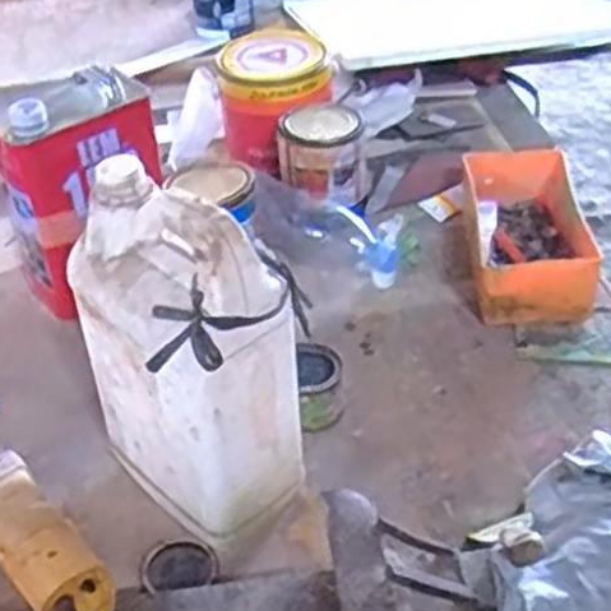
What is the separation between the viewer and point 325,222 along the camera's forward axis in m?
1.143

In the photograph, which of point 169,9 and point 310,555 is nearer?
point 310,555

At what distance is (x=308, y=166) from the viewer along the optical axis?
113.4 centimetres

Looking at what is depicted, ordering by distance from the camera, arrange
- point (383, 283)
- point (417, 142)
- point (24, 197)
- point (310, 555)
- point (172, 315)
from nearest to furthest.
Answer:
point (172, 315)
point (310, 555)
point (24, 197)
point (383, 283)
point (417, 142)

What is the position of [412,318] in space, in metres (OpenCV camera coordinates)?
(0.118, 0.014, 1.052)

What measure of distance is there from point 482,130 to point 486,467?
64.5 cm

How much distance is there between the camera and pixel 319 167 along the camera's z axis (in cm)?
113.5

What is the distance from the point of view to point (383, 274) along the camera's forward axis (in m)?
1.084

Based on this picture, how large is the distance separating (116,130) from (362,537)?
52.2cm

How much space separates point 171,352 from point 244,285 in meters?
0.070

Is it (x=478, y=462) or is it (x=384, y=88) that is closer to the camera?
(x=478, y=462)

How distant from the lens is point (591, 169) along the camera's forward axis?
2.656 metres

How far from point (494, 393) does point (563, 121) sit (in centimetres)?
202.7

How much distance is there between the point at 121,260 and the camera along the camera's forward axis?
72.3 cm

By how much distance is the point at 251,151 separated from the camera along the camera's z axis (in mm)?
1226

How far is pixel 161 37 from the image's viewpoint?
164.8 centimetres

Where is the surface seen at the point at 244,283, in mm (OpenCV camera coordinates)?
(-43, -15, 660)

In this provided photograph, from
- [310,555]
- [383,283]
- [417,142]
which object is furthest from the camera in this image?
[417,142]

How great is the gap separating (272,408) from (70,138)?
1.350ft

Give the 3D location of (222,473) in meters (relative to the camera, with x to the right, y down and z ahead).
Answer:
(-0.065, 0.132, 0.738)

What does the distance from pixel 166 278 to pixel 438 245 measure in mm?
534

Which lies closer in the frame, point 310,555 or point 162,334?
point 162,334

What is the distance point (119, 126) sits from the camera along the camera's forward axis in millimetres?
991
